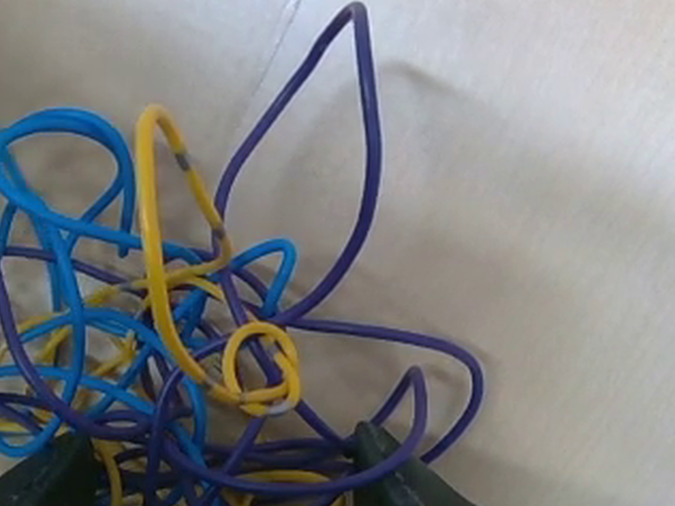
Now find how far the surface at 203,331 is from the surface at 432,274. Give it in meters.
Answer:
0.040
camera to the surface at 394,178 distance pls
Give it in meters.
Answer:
0.147
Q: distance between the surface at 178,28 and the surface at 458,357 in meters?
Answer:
0.075
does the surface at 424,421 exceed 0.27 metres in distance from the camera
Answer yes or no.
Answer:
no
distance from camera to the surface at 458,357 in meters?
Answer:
0.145
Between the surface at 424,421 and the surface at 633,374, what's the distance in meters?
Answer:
0.035
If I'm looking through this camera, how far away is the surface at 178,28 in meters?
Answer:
0.152
